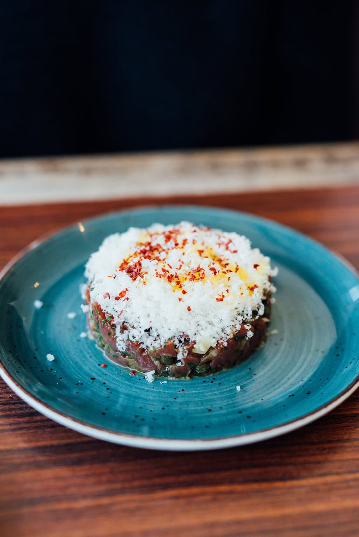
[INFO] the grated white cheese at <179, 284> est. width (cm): 10.5
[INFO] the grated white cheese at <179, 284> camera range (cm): 40.2
